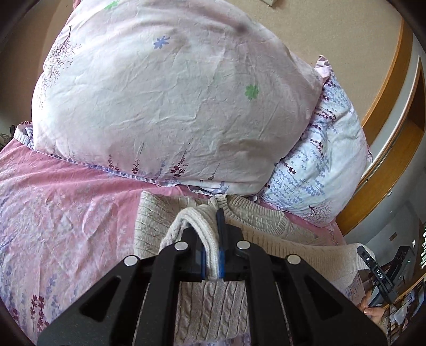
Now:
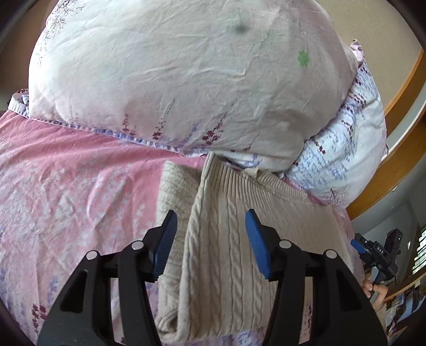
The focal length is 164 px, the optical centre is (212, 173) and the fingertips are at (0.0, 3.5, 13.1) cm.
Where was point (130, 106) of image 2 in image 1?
[112, 148]
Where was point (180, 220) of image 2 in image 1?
[152, 236]
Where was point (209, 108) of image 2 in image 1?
[171, 147]
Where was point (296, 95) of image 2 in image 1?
[248, 126]
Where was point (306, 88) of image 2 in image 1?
[258, 118]
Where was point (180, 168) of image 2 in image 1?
[153, 196]
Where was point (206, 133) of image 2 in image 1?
[173, 167]
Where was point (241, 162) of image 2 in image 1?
[210, 189]
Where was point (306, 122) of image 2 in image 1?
[267, 147]
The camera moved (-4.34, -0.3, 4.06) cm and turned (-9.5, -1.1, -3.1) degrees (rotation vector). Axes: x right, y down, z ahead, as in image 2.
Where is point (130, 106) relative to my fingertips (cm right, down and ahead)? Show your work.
In image 1: (112, 148)
Lens distortion: too large to triangulate
Depth by eye ≈ 13.7 cm
Right of the camera ≈ -8.1 cm
Down from the camera ≈ -6.7 cm
From the fingertips = (right, down, depth) − fingertips = (-8.1, -6.7, 13.7) − (0.0, 3.5, 13.1) = (-8.1, -10.2, 0.6) cm
Between the fingers? no
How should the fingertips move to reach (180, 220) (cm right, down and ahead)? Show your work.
In image 1: (152, 236)
Lens distortion: too large to triangulate
Depth by eye ≈ 15.7 cm
Right of the camera = (x − centre x) × depth ÷ focal length = (180 − 212) × 15.7 ÷ 164 = -3.1 cm
Down from the camera = (y − centre y) × depth ÷ focal length = (220 − 173) × 15.7 ÷ 164 = 4.5 cm
From the fingertips = (right, down, depth) − fingertips = (-3.1, 4.5, 15.7) − (0.0, 3.5, 13.1) = (-3.1, 1.0, 2.6) cm
Between the fingers? no
